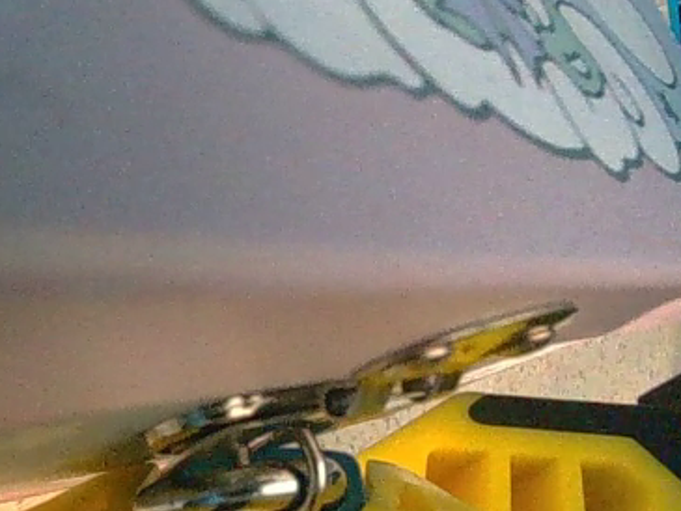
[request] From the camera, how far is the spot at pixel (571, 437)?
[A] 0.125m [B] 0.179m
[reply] [A]
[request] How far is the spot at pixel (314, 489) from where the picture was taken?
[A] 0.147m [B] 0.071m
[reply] [B]
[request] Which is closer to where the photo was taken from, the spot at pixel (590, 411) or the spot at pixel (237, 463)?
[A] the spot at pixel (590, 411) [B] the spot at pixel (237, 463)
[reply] [B]
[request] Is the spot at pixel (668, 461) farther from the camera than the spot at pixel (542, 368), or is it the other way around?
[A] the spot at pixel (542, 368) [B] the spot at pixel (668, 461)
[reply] [A]
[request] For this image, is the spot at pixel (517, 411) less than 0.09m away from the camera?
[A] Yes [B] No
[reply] [B]
